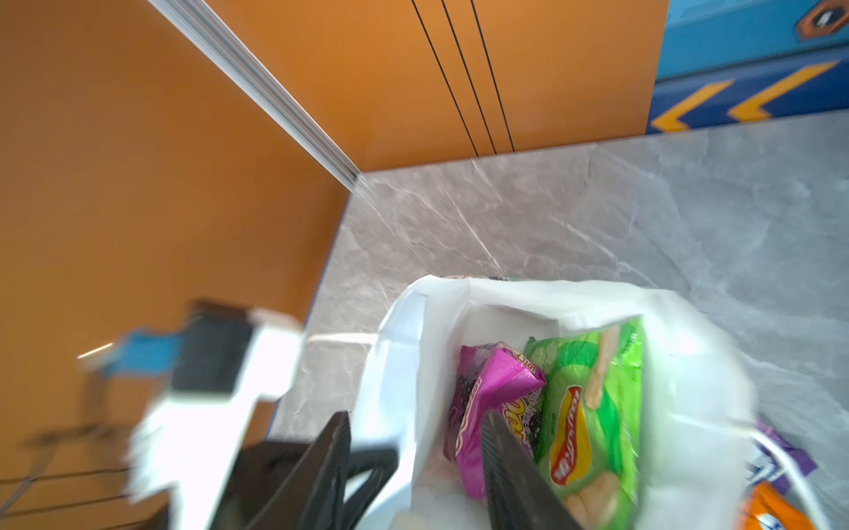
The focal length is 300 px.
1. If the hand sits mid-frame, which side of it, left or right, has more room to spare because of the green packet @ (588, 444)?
left
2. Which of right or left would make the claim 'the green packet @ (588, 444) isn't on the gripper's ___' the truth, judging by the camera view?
left
